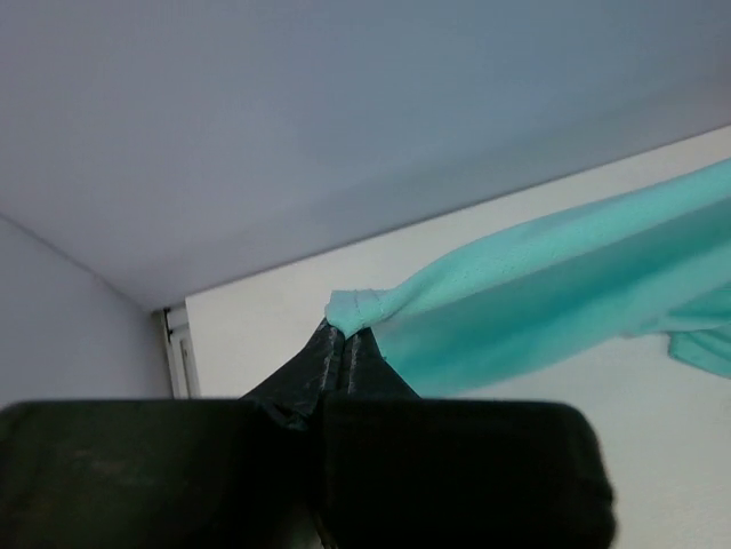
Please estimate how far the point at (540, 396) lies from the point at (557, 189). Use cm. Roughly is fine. 26
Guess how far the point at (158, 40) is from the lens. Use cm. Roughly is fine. 26
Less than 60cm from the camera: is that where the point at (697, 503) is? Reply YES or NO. YES
